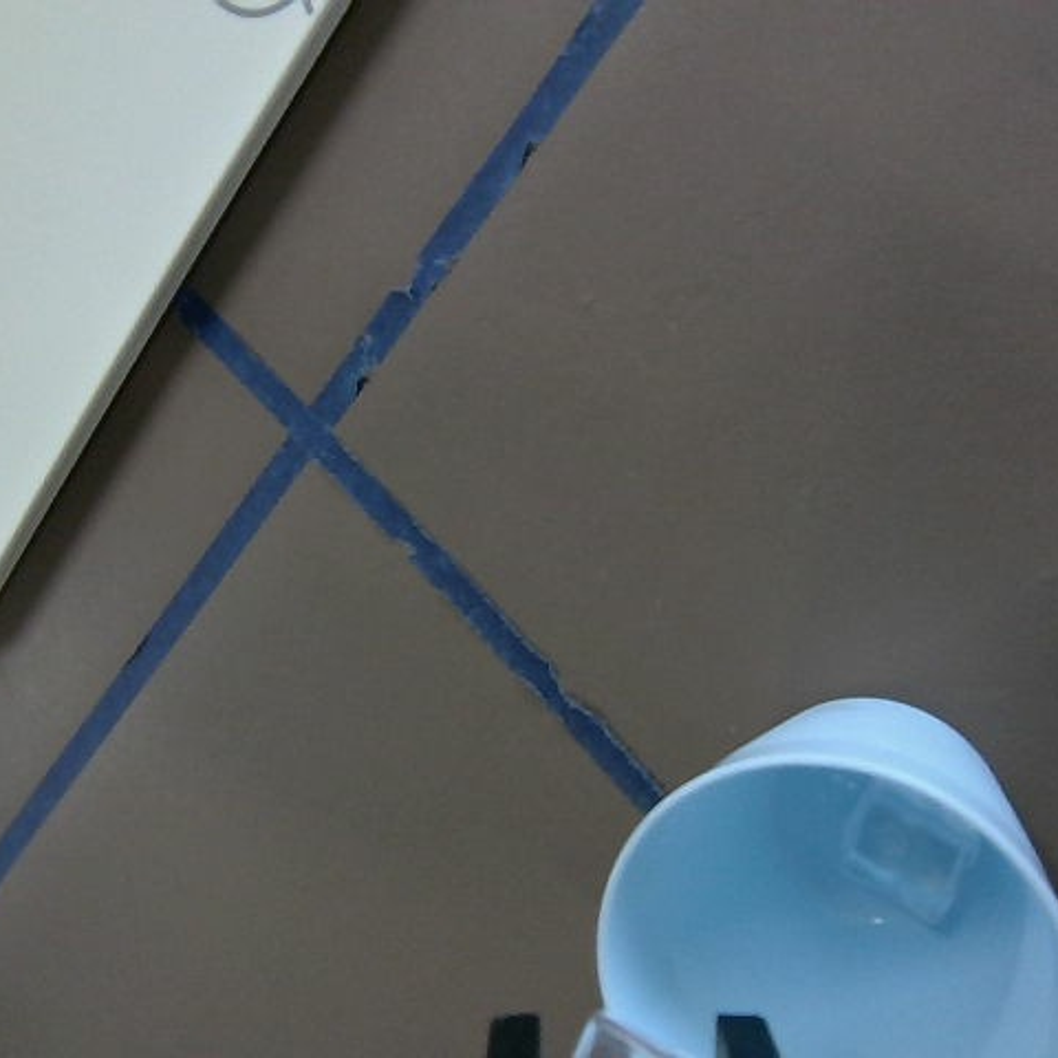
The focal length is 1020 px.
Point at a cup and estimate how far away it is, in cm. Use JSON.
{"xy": [840, 887], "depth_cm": 22.9}
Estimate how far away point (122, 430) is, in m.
0.315
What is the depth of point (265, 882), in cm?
30.8
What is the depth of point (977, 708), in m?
0.226
